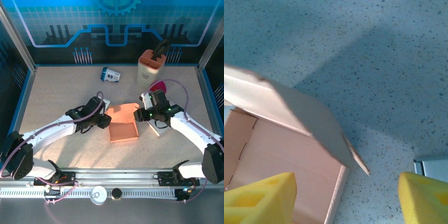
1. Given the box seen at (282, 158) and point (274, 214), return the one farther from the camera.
box seen at (282, 158)
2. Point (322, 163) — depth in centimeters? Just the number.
22.0
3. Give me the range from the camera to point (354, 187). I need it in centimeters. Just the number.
20.5
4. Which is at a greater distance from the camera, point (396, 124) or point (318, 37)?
point (318, 37)
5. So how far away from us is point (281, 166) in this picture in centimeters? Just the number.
23.3
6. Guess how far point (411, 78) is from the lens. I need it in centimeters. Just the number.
21.0
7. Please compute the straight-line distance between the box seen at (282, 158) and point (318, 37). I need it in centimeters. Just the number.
17.0
